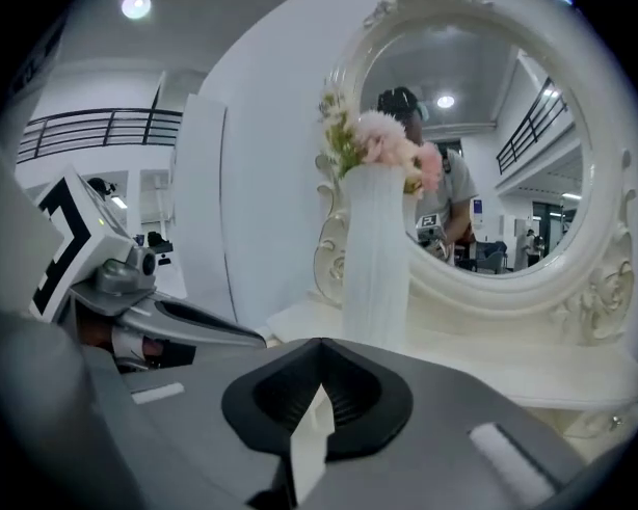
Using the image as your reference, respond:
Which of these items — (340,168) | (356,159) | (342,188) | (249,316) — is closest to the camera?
(356,159)

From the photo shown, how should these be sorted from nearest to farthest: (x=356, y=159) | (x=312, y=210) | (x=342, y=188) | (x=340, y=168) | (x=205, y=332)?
(x=205, y=332) → (x=356, y=159) → (x=340, y=168) → (x=342, y=188) → (x=312, y=210)

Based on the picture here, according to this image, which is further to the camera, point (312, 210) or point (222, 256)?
point (222, 256)

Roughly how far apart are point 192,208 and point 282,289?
679 mm

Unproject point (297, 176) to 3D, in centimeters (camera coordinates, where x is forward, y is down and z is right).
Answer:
(41.3, -22.2, -6.0)

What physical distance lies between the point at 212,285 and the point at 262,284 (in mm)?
429

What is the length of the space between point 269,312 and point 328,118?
2.043 feet

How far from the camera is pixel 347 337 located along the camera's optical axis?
0.195 meters

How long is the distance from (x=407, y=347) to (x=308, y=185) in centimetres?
40.9

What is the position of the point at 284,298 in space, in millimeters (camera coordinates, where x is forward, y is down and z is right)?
(510, 147, -118)

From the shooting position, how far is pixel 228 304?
857 millimetres

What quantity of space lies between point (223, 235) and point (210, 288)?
0.319 m

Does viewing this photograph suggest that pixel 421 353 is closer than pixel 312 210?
Yes

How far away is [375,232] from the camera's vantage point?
16.3 centimetres

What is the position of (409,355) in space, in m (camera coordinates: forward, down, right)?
(0.173, 0.138, 0.125)

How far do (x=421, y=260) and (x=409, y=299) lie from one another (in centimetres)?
7.3

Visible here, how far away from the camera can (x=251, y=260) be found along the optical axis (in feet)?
2.081

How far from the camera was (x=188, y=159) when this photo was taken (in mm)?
629

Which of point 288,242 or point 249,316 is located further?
point 249,316

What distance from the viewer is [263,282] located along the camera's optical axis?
59.2 centimetres

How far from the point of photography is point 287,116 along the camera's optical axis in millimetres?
414

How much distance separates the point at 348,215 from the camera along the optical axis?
27.7 centimetres

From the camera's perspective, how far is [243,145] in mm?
620
